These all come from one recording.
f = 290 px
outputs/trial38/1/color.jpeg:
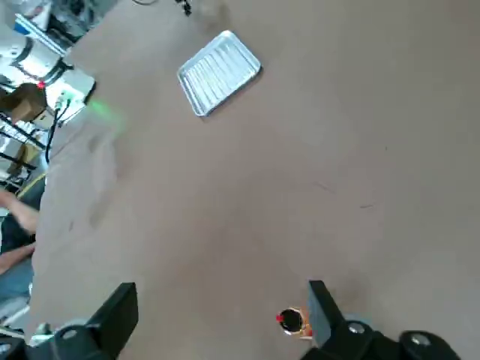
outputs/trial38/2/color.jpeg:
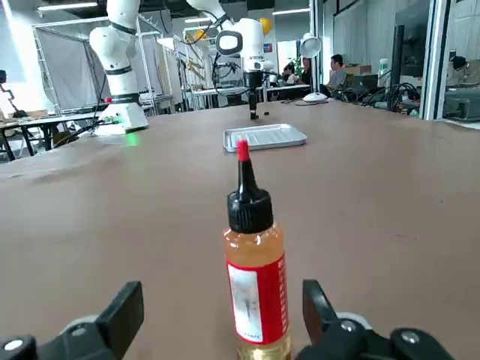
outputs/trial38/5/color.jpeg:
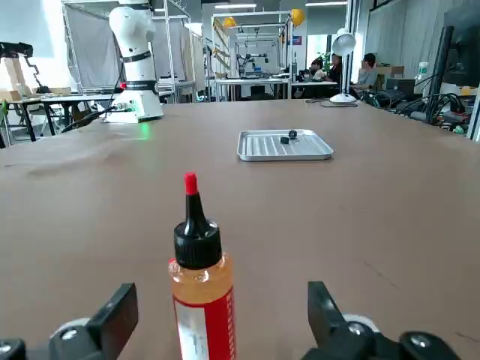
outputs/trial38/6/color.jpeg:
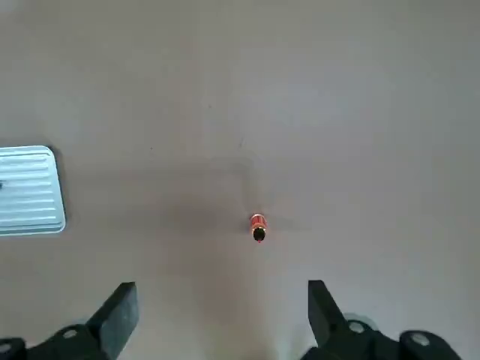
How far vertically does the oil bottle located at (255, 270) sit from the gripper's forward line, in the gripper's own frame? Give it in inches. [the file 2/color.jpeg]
up 0.5 in

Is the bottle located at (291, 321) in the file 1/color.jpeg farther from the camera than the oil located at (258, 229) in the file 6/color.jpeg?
nope

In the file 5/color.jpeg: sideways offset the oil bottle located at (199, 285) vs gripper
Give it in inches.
left 0.4 in

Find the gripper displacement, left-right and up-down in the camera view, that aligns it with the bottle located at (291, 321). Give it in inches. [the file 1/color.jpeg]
right 2.5 in; down 4.6 in

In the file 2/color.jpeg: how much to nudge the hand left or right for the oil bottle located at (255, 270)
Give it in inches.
right 0.6 in

